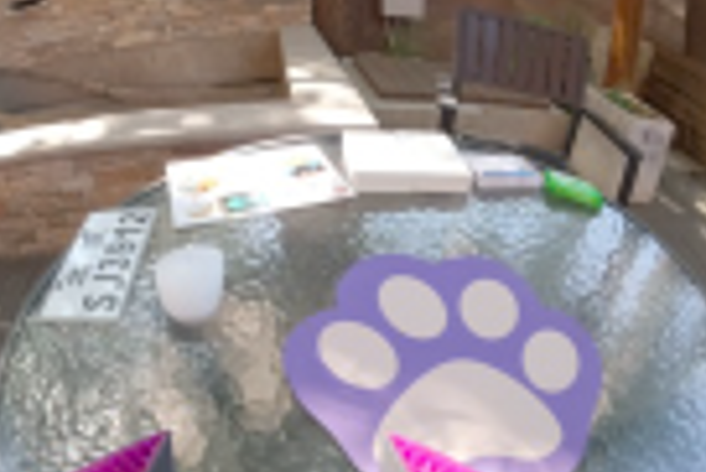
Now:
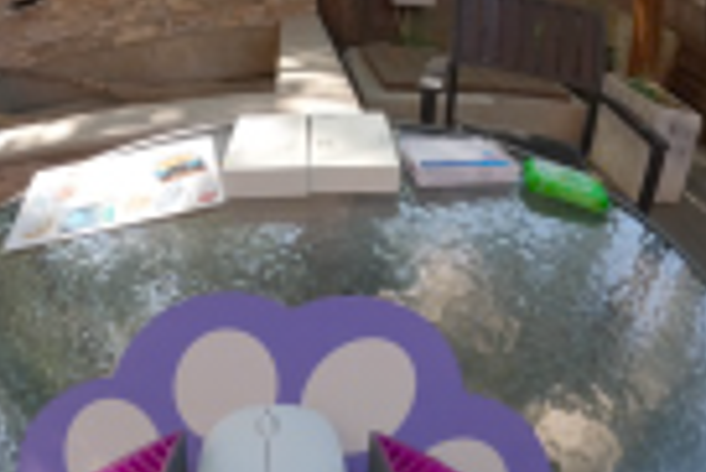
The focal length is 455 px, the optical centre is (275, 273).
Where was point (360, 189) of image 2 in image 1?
[444, 189]
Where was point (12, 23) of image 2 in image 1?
[12, 23]
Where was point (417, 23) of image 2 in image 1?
[405, 33]
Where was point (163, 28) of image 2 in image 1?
[163, 33]
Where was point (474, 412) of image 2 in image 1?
[548, 316]
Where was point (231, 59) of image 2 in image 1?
[227, 65]
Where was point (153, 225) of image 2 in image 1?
[306, 210]
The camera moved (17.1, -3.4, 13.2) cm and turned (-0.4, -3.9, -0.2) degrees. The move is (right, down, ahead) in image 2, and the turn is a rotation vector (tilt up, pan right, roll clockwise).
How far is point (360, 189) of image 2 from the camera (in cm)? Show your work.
In image 1: (444, 189)
Lens distortion: too large to triangulate
Estimated depth ~ 38.0 cm
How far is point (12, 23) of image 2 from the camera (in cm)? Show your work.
In image 1: (12, 23)
Lens distortion: too large to triangulate
Estimated depth ~ 256.4 cm
